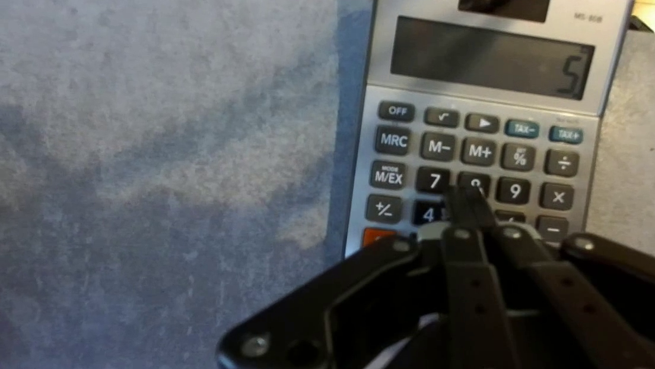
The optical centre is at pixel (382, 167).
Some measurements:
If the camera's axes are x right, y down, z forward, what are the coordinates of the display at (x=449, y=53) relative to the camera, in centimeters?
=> 2.7, -4.6, 17.6
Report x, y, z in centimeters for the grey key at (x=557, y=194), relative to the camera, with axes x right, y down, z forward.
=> 7.4, 1.1, 18.4
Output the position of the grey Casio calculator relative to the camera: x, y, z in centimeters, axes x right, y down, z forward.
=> 4.6, -5.1, 17.5
